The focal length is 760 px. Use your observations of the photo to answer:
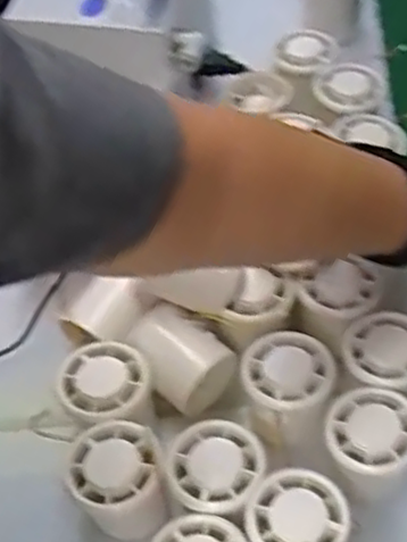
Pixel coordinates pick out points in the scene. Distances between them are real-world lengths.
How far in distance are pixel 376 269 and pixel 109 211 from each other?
10.94 inches

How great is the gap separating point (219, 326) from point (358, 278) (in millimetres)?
97

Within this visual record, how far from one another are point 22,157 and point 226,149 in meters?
0.11

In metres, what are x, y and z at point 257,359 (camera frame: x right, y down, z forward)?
(0.033, 0.055, 0.464)

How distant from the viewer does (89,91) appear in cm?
26.0

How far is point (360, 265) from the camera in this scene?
0.50 metres

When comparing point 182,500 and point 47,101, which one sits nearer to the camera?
point 47,101

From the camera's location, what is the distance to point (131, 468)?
42.6 centimetres

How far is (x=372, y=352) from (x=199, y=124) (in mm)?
209

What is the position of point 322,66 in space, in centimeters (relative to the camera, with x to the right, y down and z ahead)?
(9.9, -16.5, 64.3)

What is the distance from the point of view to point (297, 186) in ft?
1.09

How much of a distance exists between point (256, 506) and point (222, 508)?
0.02 metres

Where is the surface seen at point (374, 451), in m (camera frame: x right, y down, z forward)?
(0.097, 0.103, 0.415)

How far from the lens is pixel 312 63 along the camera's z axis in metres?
0.65

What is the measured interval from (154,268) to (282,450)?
0.679 ft

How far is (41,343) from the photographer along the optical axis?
61.0 cm

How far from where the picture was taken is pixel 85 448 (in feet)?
1.43

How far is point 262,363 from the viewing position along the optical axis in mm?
462

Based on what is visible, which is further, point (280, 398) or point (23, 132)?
point (280, 398)

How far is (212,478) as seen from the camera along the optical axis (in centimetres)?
41.9
